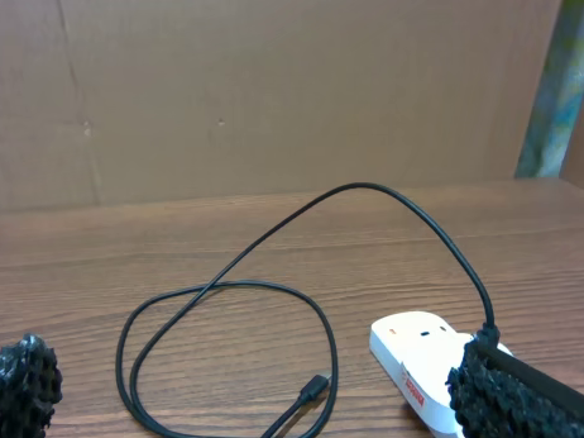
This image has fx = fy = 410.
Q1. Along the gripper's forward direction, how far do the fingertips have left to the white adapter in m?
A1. About 0.174 m.

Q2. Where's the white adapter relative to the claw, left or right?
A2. Right.

